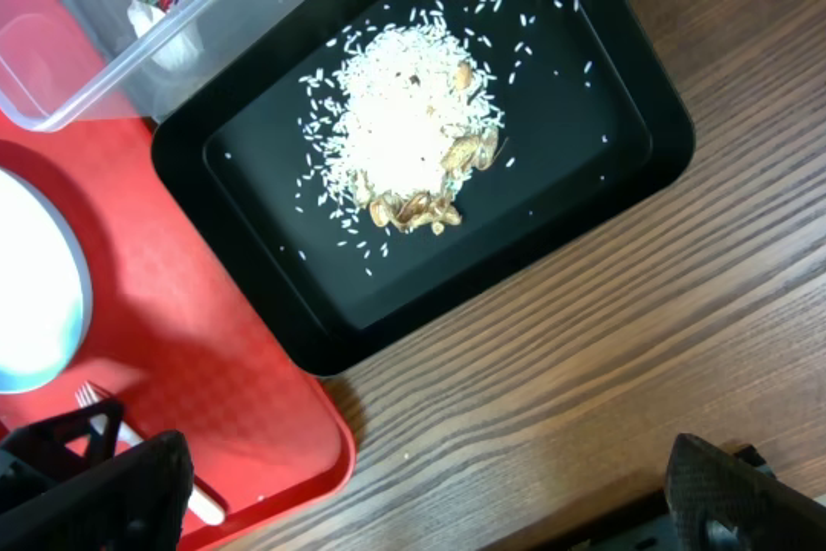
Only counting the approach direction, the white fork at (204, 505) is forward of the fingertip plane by 219mm.
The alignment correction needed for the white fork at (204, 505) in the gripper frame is 187mm to the left and 273mm down.
